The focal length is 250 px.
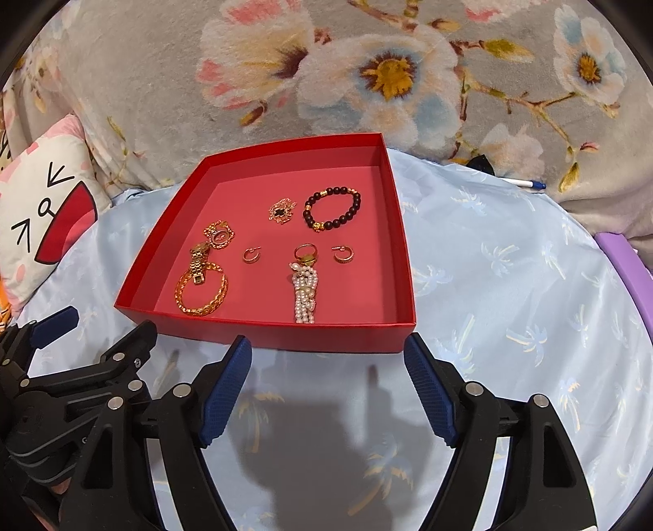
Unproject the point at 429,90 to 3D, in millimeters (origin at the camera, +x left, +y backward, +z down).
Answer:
(-131, -243, -238)

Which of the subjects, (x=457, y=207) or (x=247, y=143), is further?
(x=247, y=143)

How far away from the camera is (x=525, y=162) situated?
279mm

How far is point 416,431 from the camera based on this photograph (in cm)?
13.7

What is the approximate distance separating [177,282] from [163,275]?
23mm

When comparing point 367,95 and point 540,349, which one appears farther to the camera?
point 367,95

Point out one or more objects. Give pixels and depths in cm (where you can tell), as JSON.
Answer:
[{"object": "gold bangle", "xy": [200, 306]}, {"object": "pearl strand", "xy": [304, 295]}, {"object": "gold watch", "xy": [199, 259], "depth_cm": 23.3}, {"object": "cat-face pillow", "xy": [37, 213]}, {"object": "pen", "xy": [527, 183], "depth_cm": 29.9}, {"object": "gold pendant", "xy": [282, 211], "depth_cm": 27.1}]

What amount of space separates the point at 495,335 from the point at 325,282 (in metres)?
0.155

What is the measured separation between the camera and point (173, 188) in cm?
37.8

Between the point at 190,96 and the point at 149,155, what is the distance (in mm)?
163

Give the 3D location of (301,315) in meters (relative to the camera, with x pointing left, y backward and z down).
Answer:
(0.019, -0.182, 0.030)

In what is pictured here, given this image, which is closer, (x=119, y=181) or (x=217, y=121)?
(x=217, y=121)

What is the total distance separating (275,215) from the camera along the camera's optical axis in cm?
26.9

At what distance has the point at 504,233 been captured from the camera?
0.224 m

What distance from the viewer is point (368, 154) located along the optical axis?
29.1 centimetres

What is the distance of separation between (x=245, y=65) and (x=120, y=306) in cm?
32.0

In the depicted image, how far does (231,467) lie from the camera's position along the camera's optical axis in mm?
125

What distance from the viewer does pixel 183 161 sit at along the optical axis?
37.6cm
